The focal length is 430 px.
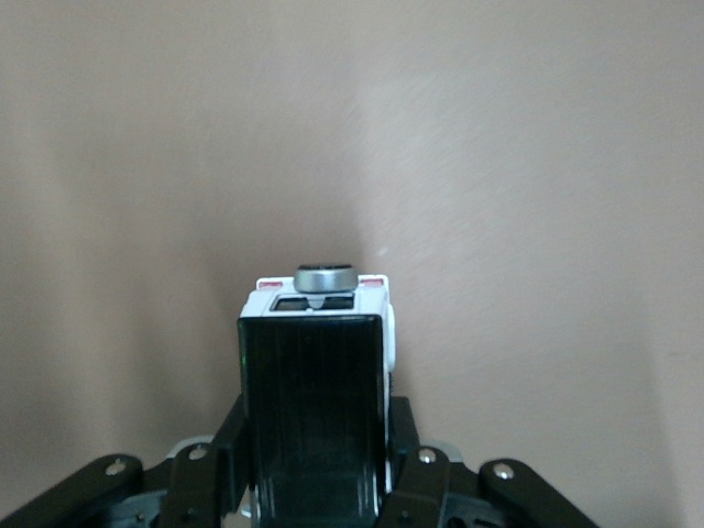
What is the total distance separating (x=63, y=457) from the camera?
0.659ft

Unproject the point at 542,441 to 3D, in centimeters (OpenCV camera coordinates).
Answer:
(9.1, 8.6, 20.5)

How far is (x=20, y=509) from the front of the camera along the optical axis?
95 mm

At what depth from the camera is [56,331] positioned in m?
0.198

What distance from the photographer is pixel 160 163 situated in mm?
194

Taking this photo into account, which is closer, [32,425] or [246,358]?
[246,358]

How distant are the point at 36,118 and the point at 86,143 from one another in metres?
0.025

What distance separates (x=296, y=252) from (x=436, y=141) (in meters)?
0.082

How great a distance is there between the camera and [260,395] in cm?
12.8

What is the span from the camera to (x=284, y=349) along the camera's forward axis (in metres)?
0.127

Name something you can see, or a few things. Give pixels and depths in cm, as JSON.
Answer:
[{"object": "jeep", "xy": [318, 385], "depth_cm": 12.7}]

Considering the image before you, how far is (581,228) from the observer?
20.0 cm

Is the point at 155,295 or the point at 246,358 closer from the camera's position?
the point at 246,358

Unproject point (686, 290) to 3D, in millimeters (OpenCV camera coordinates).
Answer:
(160, 12, 203)

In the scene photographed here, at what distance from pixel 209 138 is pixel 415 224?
0.336 ft

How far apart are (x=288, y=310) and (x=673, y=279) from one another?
7.38 inches

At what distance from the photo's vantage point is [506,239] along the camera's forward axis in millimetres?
199
